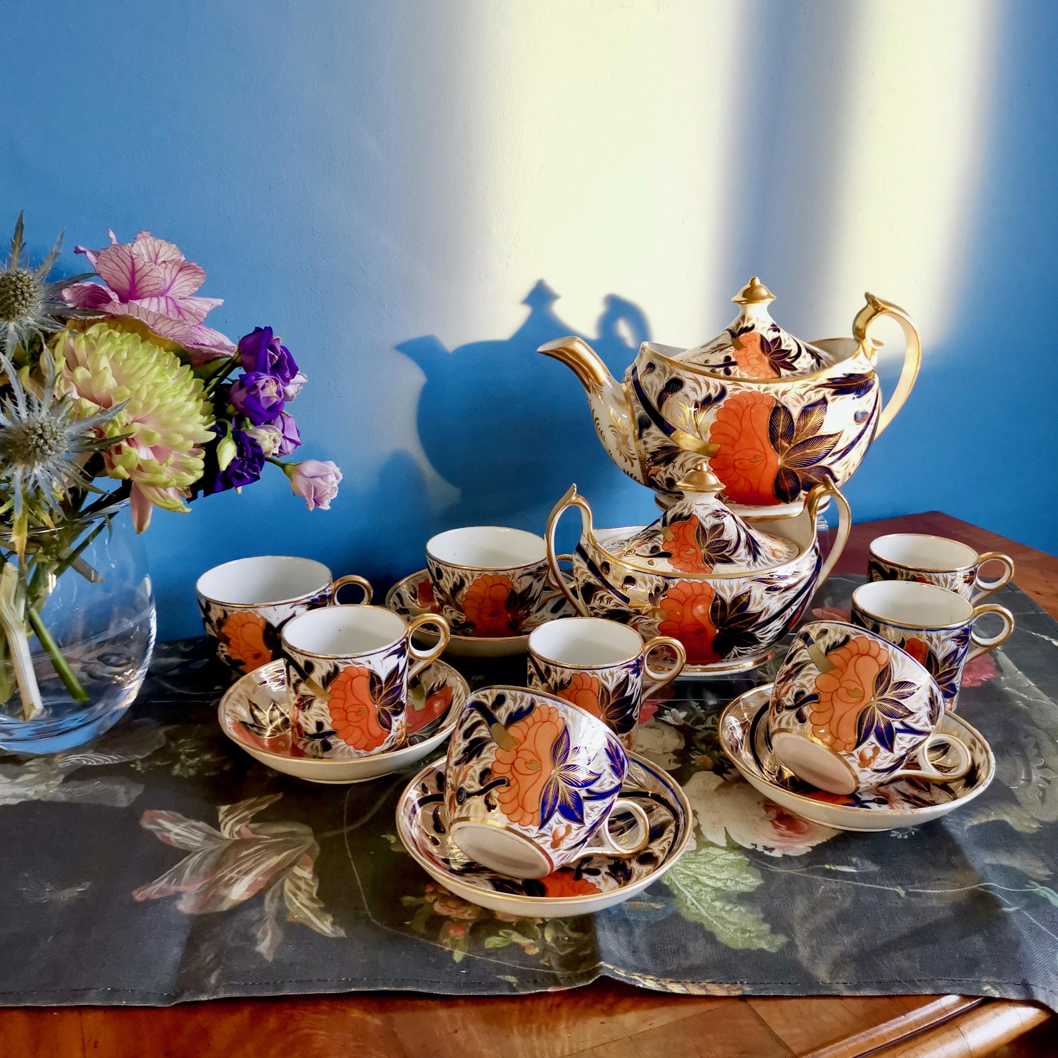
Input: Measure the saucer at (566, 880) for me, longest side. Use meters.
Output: It comes to about 0.133 m.
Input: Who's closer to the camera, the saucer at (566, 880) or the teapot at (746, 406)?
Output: The saucer sits closer.
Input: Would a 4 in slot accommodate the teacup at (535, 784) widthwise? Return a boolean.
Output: True
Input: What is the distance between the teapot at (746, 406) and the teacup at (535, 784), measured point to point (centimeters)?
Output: Estimated: 30.4 cm.
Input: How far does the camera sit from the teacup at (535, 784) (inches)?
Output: About 25.0 in.
